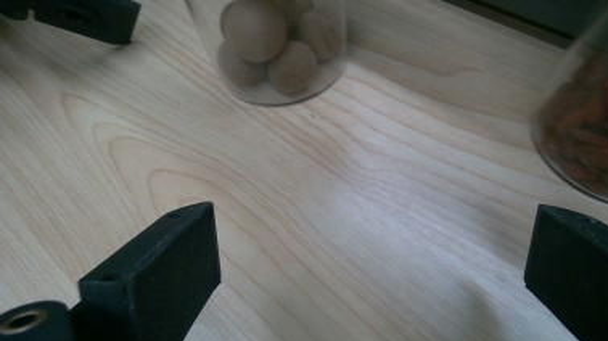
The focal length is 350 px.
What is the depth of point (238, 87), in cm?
15.4
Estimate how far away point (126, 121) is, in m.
0.160
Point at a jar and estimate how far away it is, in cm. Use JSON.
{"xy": [274, 39], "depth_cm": 13.2}
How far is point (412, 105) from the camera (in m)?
0.154
